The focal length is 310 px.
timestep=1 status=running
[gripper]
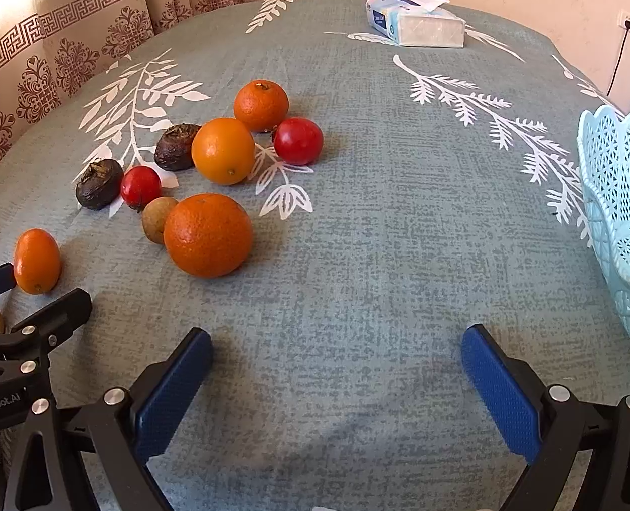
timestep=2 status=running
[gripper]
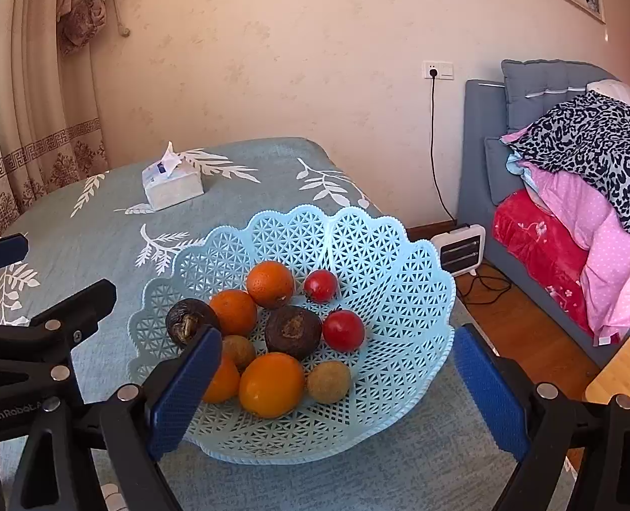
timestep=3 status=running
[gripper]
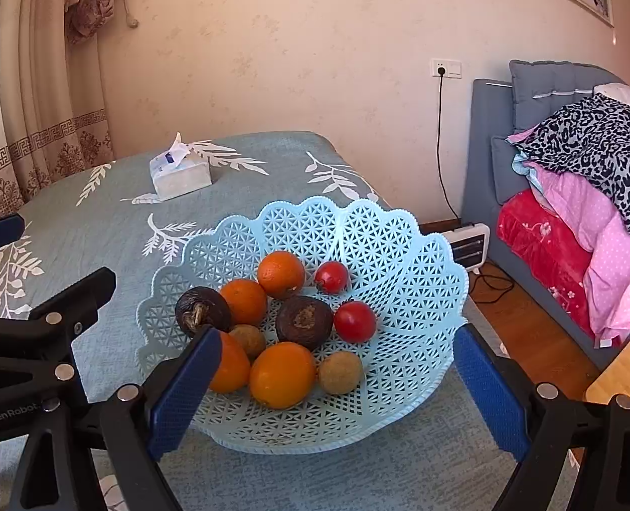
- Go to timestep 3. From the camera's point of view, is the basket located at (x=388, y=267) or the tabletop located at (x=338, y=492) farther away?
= basket
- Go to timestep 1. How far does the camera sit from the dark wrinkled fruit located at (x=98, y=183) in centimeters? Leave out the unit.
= 16.5
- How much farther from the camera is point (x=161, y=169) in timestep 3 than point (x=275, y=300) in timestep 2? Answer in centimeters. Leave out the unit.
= 19.7
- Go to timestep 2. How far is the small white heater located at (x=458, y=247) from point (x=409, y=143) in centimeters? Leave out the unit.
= 54.7
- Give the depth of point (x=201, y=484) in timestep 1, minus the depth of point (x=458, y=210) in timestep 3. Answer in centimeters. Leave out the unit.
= -152.4
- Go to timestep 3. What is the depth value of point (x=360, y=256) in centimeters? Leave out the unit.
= 25.8
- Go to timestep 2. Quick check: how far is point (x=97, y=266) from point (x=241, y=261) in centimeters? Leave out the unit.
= 23.2
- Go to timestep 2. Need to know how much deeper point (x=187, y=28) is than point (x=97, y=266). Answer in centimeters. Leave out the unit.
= 57.1
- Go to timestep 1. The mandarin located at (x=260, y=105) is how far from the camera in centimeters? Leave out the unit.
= 18.4
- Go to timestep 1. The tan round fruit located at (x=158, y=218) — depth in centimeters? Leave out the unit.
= 13.7
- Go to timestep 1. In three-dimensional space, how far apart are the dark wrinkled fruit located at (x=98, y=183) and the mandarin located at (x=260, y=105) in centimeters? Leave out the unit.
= 12.2
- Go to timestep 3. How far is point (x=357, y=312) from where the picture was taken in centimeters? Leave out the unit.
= 19.9
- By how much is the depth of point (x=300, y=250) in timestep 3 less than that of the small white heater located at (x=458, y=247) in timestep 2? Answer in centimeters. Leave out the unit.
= 98.1
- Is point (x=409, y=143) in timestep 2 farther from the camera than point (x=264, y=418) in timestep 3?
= Yes.
